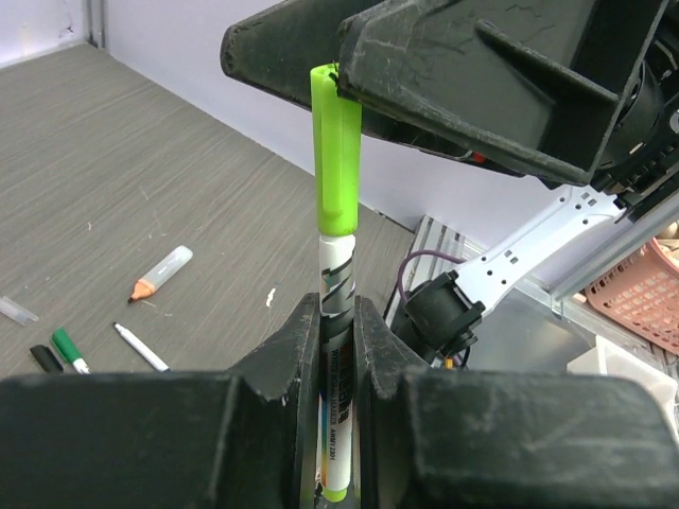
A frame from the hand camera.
Of the spot at x=292, y=339 and the spot at x=89, y=159, the shallower in depth is the spot at x=292, y=339.
When the spot at x=439, y=155 and the spot at x=539, y=113 are compared by distance to the camera, the closer is the spot at x=539, y=113.
Between the spot at x=166, y=152 and the spot at x=351, y=233, the more distant from the lens is the spot at x=166, y=152.
The camera is separated from the spot at x=521, y=65 by 105 millimeters.
As the crow flies, the spot at x=521, y=65 to the spot at x=166, y=152 is 655 millimeters.
